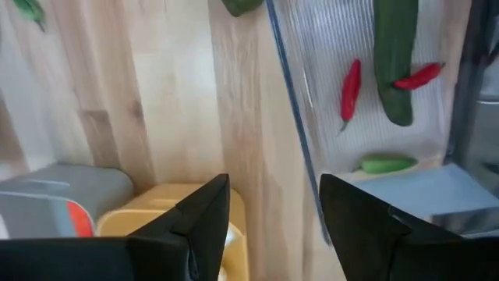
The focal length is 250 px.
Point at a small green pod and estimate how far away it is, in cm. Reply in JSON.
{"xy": [387, 165], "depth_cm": 25.6}
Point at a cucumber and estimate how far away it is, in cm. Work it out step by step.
Location: (394, 54)
Opposite edges: (374, 63), (411, 63)
Size in the image = 411 - 374 = 37 px
Actual size: about 3.0 cm
Distance = focal length * actual size / size in the image = 250 * 3.0 / 37 = 20.3 cm
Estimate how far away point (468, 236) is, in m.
0.184
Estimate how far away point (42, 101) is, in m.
0.295
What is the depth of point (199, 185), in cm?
29.4
